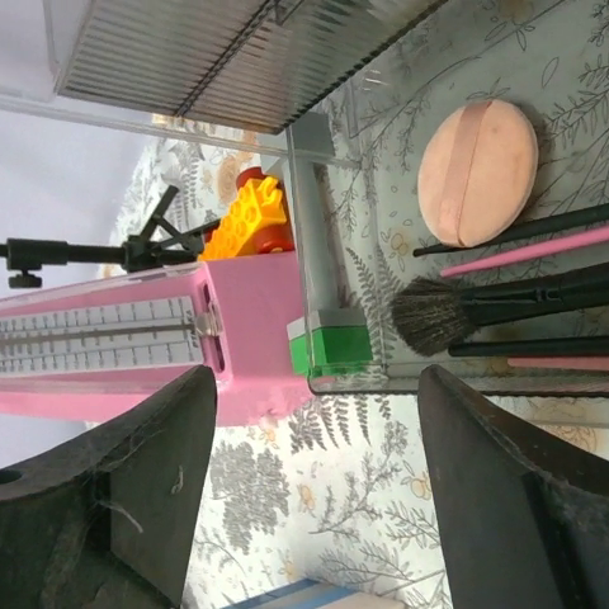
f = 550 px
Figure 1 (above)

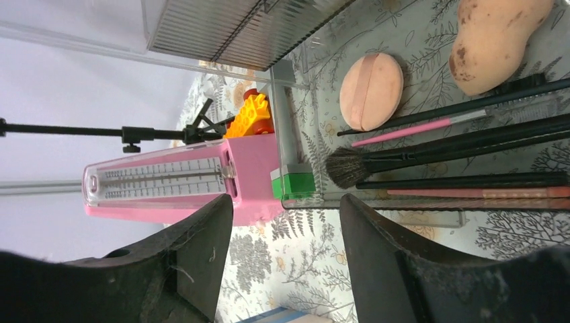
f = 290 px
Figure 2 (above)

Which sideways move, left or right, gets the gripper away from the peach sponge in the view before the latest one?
Left

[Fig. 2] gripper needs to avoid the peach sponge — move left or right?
Left

